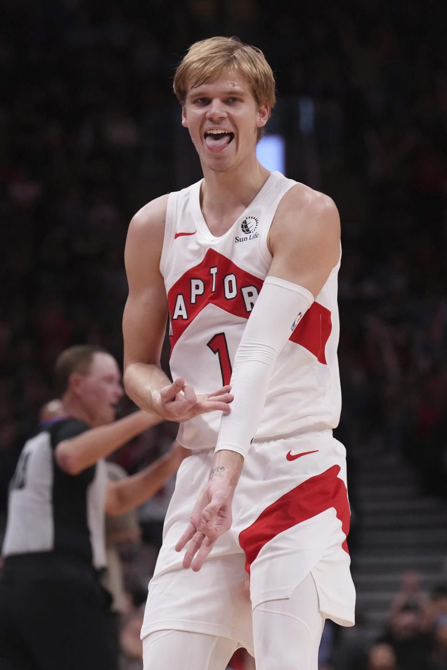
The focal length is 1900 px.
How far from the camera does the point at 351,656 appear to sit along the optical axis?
55.3ft

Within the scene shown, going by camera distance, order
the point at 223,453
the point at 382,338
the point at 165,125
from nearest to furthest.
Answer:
1. the point at 223,453
2. the point at 382,338
3. the point at 165,125

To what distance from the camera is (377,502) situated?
24.0 metres

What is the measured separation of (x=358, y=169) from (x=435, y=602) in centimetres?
1359

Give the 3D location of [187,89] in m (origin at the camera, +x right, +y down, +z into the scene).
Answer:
(-0.12, -0.84, 6.48)

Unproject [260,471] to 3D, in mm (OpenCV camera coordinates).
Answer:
(118, 432, 5996)

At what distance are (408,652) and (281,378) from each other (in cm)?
1110

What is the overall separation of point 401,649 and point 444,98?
1412cm

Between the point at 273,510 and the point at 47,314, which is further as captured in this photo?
the point at 47,314

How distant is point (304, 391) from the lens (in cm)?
614

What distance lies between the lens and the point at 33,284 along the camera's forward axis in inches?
1059

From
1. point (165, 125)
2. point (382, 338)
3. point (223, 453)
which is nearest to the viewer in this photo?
point (223, 453)

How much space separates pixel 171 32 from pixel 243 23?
1515 mm

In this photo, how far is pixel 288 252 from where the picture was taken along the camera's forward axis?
606 centimetres

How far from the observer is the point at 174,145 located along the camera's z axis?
98.9ft

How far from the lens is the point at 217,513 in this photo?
541cm

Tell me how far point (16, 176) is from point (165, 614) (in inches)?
937

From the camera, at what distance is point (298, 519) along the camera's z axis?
19.0ft

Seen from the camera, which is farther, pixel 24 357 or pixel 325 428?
pixel 24 357

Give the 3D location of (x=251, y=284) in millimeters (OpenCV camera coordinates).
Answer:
(91, -165, 6242)

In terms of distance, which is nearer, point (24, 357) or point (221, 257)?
point (221, 257)

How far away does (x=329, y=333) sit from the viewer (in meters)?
6.41

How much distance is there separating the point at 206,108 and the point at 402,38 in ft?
85.4
